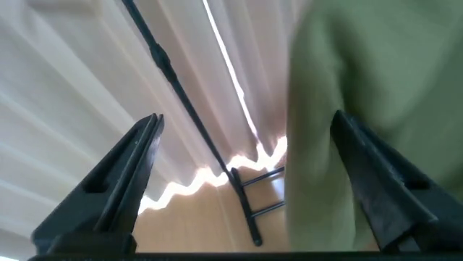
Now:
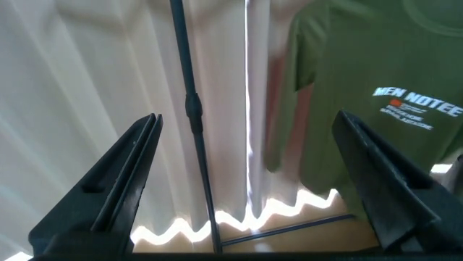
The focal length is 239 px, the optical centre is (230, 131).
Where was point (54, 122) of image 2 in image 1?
[67, 105]
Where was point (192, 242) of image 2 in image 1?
[216, 187]
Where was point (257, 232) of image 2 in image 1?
[273, 168]
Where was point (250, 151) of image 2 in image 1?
[242, 93]
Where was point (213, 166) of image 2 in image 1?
[215, 116]
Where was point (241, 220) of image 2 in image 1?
[256, 161]
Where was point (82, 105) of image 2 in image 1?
[82, 85]
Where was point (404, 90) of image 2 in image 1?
out of view
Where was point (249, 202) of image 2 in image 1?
[259, 143]
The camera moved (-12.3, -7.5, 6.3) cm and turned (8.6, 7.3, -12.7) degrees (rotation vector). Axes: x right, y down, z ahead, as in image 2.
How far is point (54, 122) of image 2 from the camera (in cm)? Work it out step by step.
Match in image 1: (67, 105)
Lens distortion: small
Corrected for the turn = (67, 105) rotated by (-8.6, -7.3, 12.7) degrees = (28, 98)
Parallax in x = 28 - 54 = -26 px
Pixels from centre = 28 - 230 = -202 px
Depth = (focal length * move right - pixels from centre * move ahead) / parallax = (239 * (-12.3) - (-202) * 6.3) / (-26) = (-2939.7 - (-1272.6)) / (-26) = -1667.1 / (-26) = 64.1 cm
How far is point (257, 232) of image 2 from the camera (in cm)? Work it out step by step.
Match in image 1: (273, 168)
Lens distortion: small
Corrected for the turn = (273, 168) rotated by (-8.6, -7.3, 12.7) degrees = (230, 210)
Parallax in x = 230 - 257 = -27 px
Pixels from centre = 230 - 230 = 0 px
Depth = (focal length * move right - pixels from centre * move ahead) / parallax = (239 * (-12.3) - 0 * 6.3) / (-27) = (-2939.7 - 0) / (-27) = -2939.7 / (-27) = 108.9 cm
